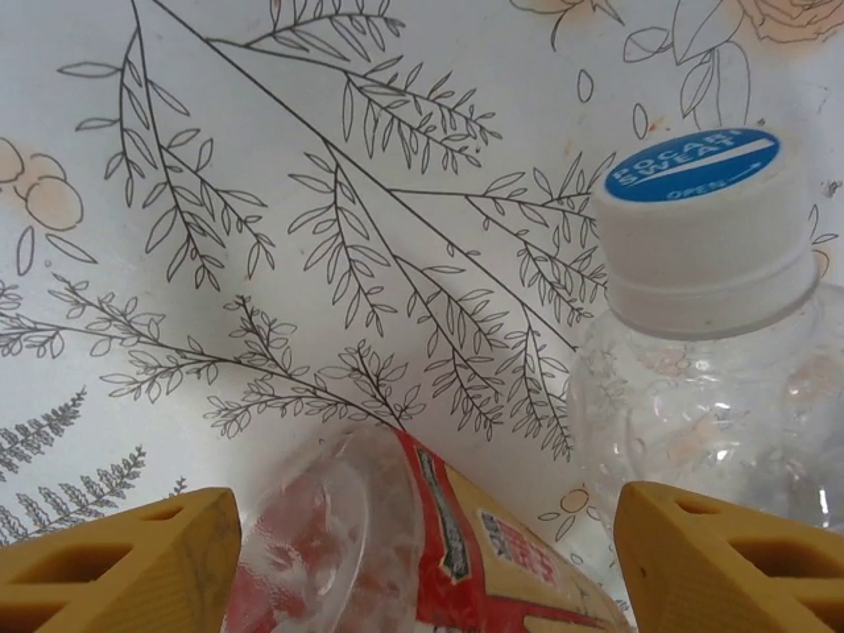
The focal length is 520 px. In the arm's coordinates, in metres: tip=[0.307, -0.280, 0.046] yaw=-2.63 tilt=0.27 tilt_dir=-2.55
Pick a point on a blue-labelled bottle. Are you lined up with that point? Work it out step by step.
Blue-labelled bottle: pixel (707, 297)
Going straight down, the gripper lands at: (385, 403)
Error right in the image ~ 0.047 m
Error up in the image ~ 0.037 m
Image right, in the arm's axes = (cos(yaw), sin(yaw)) = (cos(-2.63), sin(-2.63)) = (-0.872, -0.490)
Image up, in the arm's axes = (-sin(yaw), cos(yaw)) = (0.490, -0.872)
Move = error right * image right + error up * image up = 0.047 * (-0.872, -0.490) + 0.037 * (0.490, -0.872) = (-0.023, -0.055) m
Target = tip + move = (0.307, -0.280) + (-0.023, -0.055) = (0.284, -0.335) m
Distance to move = sqrt((-0.023)**2 + (-0.055)**2) = 0.060 m
Lined up (within 0.02 m)? 0.060 >= 0.02, so no
